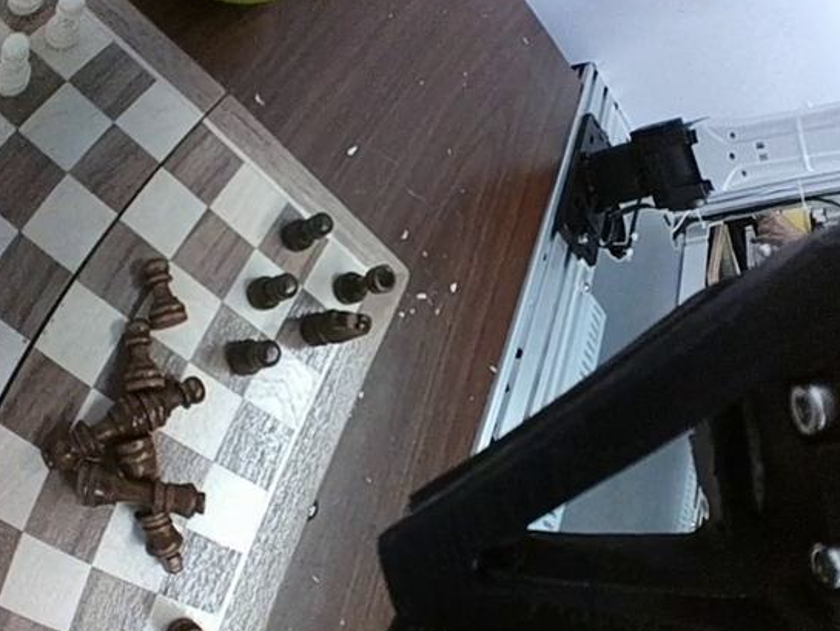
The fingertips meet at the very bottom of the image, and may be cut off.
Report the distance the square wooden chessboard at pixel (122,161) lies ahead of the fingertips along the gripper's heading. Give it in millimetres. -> Roughly 124 millimetres.
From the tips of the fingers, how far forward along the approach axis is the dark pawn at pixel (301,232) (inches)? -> Looks like 6.5 inches.
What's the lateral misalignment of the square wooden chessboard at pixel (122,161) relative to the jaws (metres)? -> Estimate: 0.143 metres left.
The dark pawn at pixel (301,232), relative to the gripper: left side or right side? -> My answer: left.
